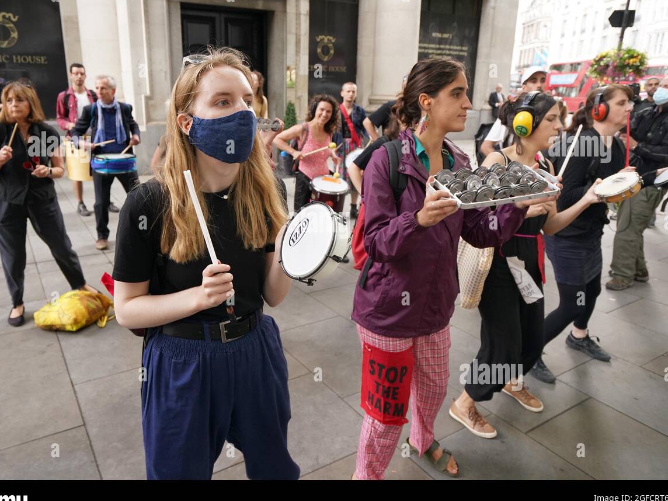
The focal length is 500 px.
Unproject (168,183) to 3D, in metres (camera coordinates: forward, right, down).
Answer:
(1.67, -0.56, -0.23)

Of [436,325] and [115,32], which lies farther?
[115,32]

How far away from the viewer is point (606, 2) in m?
65.5

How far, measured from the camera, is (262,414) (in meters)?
1.87

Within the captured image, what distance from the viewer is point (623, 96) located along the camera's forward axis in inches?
145

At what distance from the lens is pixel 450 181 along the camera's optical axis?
6.19 feet

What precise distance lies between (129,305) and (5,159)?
11.1 feet

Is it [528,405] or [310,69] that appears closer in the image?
[528,405]

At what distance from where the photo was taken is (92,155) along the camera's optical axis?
6.78m

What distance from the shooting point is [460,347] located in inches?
177

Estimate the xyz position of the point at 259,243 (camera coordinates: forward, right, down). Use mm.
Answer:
(1836, -274, -24)

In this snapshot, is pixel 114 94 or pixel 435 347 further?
pixel 114 94

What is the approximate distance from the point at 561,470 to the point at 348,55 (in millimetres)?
13828

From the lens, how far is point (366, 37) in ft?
47.9

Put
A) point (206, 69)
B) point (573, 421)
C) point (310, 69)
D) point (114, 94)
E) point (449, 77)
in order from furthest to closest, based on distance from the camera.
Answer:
point (310, 69)
point (114, 94)
point (573, 421)
point (449, 77)
point (206, 69)

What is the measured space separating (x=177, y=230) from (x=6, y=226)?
3634mm

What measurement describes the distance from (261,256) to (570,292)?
8.86ft

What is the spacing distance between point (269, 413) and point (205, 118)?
109 cm

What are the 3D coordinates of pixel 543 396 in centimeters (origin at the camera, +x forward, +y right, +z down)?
(381, 156, 109)

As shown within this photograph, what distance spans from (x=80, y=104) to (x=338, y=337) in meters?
6.60

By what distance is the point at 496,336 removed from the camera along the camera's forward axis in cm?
302

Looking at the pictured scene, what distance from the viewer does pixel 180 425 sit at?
5.59ft

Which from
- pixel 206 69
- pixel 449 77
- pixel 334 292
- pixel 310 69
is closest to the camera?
pixel 206 69
